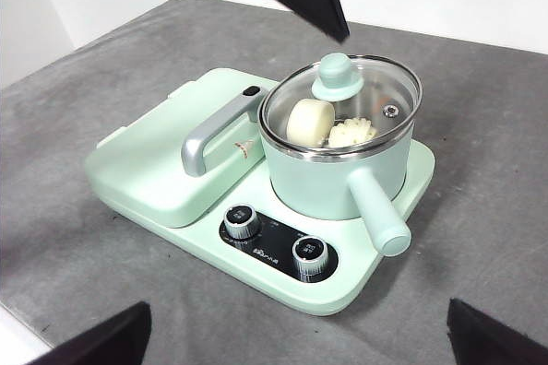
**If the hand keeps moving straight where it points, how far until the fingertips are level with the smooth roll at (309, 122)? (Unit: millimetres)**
around 338 millimetres

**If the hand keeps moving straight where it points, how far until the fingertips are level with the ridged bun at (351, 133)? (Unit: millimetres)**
around 315 millimetres

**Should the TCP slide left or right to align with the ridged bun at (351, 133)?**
right

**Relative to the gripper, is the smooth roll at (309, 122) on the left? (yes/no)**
no

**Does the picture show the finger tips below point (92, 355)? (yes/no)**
no

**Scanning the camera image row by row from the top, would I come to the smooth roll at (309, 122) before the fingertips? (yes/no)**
yes

